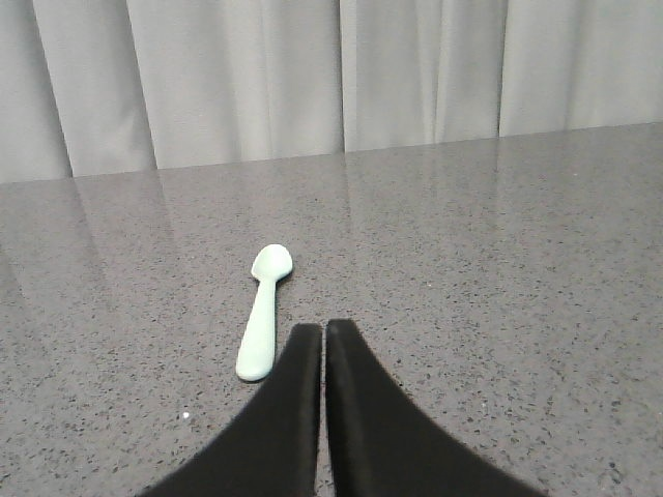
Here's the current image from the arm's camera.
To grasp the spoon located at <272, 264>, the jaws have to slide left.
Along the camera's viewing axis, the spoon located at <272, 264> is 40.6cm out.
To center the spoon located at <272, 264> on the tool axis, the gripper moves 3.3cm to the left and 10.5cm down.
